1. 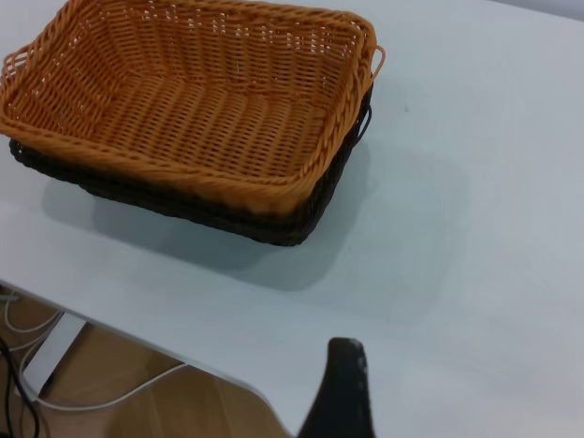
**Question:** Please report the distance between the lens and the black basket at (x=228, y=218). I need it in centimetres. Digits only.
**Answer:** 45.8

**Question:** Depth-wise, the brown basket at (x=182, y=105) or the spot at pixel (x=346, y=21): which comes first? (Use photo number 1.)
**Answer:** spot at pixel (x=346, y=21)

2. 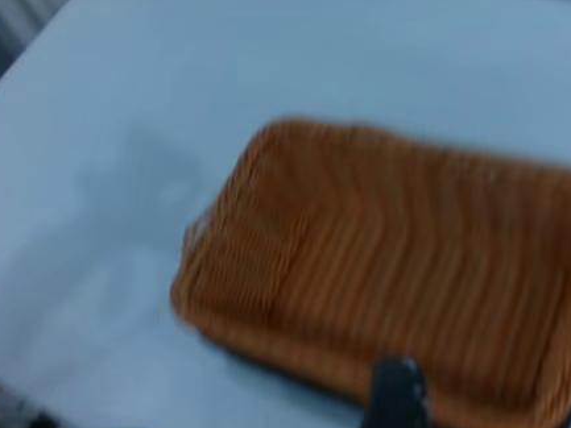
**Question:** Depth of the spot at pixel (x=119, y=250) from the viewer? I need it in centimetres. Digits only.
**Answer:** 80.2

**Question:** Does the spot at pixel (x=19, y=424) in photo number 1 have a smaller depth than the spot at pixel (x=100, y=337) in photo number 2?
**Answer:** no

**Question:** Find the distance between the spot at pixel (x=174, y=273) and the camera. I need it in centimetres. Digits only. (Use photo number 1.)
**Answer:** 52.7

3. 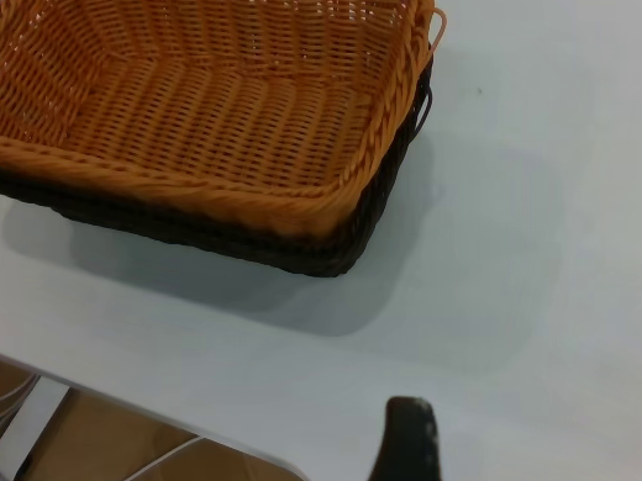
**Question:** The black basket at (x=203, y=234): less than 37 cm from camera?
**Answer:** no

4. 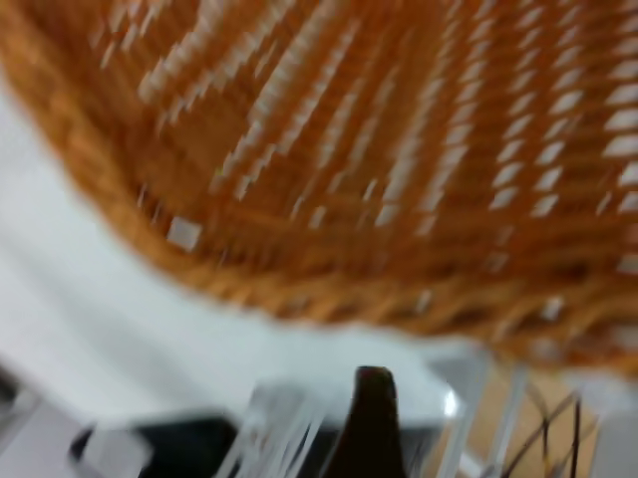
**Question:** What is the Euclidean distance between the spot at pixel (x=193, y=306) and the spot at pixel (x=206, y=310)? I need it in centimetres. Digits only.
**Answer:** 1.1

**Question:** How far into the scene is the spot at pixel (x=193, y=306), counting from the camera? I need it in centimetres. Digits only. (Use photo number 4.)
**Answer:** 42.3

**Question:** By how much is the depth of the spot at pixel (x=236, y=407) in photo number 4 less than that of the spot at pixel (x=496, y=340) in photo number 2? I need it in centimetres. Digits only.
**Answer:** 8.2

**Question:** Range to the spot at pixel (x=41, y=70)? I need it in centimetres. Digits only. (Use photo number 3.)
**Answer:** 56.4

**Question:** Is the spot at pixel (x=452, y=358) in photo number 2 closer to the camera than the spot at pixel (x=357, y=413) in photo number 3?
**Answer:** no

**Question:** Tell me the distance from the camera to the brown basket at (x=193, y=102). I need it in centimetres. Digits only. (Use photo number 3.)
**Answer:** 59.9

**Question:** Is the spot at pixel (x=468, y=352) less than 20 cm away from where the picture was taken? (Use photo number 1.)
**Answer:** no

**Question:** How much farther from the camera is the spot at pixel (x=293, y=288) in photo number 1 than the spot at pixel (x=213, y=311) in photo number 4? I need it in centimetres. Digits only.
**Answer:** 10.0

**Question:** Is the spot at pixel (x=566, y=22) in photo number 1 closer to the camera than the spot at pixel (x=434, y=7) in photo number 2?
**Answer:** yes

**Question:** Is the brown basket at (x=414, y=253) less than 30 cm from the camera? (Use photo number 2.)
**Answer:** no

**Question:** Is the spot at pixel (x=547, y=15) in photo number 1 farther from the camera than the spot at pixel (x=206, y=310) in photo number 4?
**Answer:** yes

